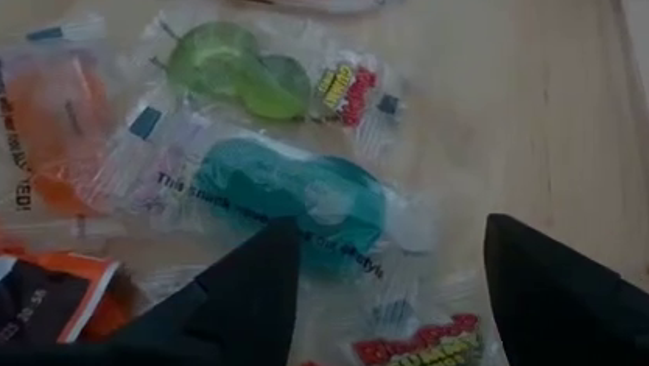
* **depth reading for the teal sweet at 282,193:** 4.5 in
* **camera-nearest of pixel 185,87 and pixel 228,352:** pixel 228,352
* **sensor-to-pixel 237,212 distance:** 4.6 in
